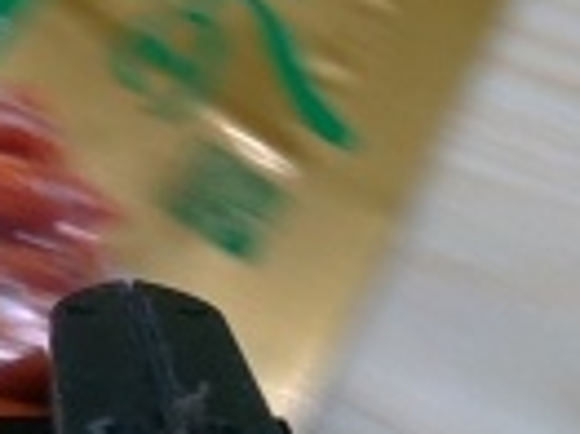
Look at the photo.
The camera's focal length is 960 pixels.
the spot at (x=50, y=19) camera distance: 13.2 centimetres
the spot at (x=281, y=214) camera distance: 13.3 centimetres
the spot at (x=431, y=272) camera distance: 14.0 centimetres
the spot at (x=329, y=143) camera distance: 14.0 centimetres
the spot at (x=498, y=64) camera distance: 15.8 centimetres
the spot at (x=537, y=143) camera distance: 15.6 centimetres
